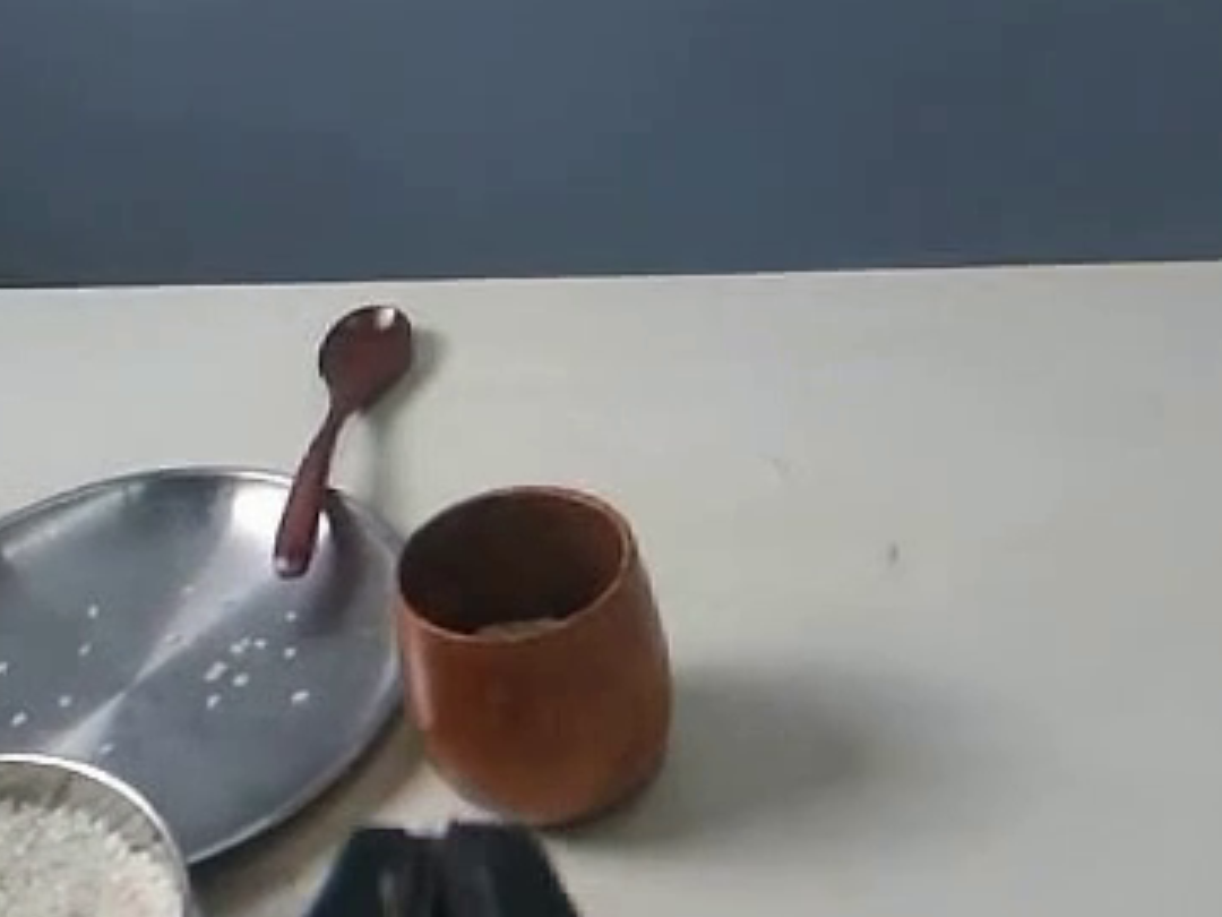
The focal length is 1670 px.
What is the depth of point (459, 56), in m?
0.945
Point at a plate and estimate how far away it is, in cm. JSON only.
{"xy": [113, 626], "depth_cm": 57.4}
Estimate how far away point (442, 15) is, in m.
0.934
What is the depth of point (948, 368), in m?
0.611
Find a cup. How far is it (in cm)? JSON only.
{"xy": [568, 721], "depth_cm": 42.9}
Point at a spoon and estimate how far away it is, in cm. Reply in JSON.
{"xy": [364, 361], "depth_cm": 67.2}
